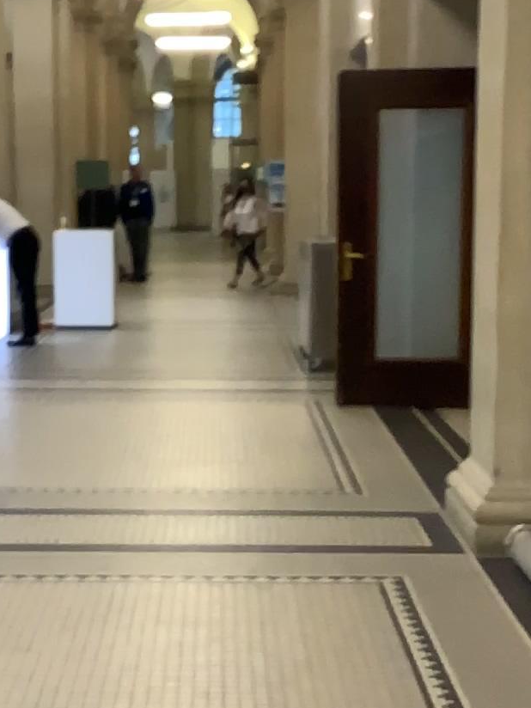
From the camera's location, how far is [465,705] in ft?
12.7

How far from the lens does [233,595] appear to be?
4859mm

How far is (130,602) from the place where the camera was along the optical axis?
15.6ft

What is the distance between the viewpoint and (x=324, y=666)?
4168mm
